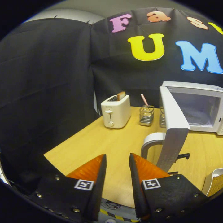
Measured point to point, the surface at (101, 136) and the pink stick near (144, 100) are 365 mm apart.
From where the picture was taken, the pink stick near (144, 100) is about 616 mm away.
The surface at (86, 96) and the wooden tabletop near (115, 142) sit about 676 mm from each other.
